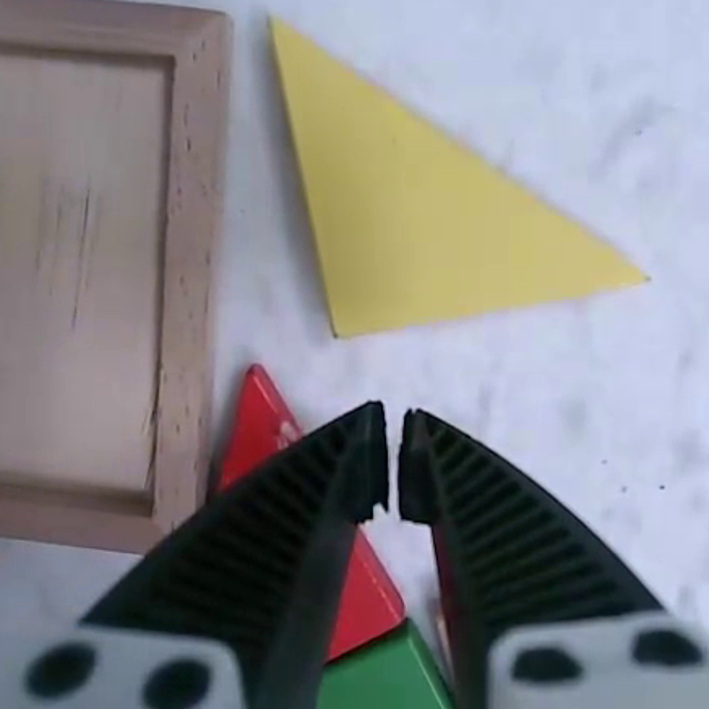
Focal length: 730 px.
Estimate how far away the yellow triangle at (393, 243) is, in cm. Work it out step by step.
True size ~ 4.8 cm
Edges: (334, 330), (461, 146)
Apparent size = sqrt((461 - 334)**2 + (330 - 146)**2) = 224 px
Distance = focal length * true size / apparent size = 730 * 4.8 / 224 = 15.6 cm
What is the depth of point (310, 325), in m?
0.17
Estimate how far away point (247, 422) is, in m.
0.17
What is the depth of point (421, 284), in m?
0.16
